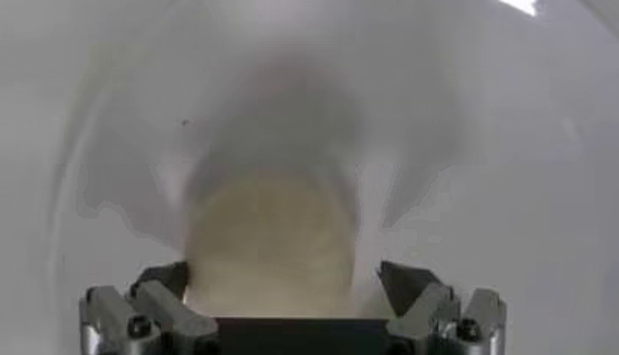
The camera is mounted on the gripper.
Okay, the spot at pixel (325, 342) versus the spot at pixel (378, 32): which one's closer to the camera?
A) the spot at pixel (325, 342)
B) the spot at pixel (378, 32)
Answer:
A)
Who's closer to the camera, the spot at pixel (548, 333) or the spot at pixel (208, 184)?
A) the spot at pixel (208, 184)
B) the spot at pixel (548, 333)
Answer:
A)
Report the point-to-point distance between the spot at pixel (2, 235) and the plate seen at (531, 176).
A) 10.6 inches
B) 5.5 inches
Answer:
A)
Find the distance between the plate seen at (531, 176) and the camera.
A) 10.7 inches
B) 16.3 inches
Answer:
A)
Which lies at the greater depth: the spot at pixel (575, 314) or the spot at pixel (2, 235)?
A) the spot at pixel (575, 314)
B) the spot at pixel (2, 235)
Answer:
A)
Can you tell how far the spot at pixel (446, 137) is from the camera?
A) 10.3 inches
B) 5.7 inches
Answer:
A)
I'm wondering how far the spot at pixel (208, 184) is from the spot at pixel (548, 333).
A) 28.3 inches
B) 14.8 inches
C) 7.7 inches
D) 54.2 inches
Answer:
C)
